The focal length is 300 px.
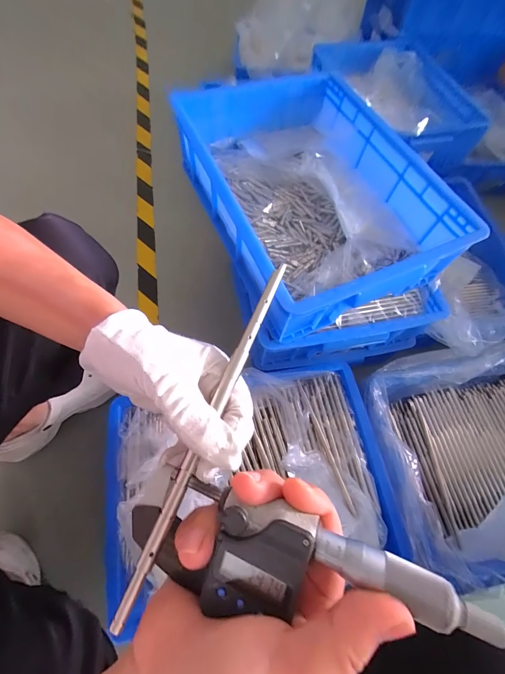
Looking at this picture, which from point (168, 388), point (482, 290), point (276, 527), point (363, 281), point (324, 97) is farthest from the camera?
point (482, 290)

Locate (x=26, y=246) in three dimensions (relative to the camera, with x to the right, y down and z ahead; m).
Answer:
(-0.165, -0.066, 0.216)

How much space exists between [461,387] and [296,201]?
48.4 centimetres

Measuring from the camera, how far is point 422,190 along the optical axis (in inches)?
17.04

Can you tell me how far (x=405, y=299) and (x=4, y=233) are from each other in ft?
1.658

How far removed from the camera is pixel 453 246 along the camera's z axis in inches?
14.58

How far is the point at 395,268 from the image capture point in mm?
343

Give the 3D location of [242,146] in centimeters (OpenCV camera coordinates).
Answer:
(-1.7, -32.2, 50.1)

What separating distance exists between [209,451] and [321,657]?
85 millimetres

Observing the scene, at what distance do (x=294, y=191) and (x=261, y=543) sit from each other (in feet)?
1.672

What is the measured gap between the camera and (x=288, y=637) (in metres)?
0.115

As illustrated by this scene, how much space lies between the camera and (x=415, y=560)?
15.81 inches

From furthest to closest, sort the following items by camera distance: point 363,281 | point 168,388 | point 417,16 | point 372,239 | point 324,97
point 417,16 > point 324,97 > point 372,239 > point 363,281 > point 168,388

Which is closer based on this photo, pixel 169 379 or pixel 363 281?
pixel 169 379

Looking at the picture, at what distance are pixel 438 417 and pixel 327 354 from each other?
0.792ft

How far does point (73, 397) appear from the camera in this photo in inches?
19.54

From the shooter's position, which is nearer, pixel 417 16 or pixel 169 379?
pixel 169 379

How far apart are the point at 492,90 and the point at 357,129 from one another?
2.172 feet

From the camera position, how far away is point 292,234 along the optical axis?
1.524 ft

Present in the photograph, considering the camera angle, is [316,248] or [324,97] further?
[324,97]

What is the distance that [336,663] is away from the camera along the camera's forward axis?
0.106 meters

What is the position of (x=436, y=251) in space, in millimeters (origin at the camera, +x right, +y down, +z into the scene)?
(226, -105, 363)

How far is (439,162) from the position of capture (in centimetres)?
69.8
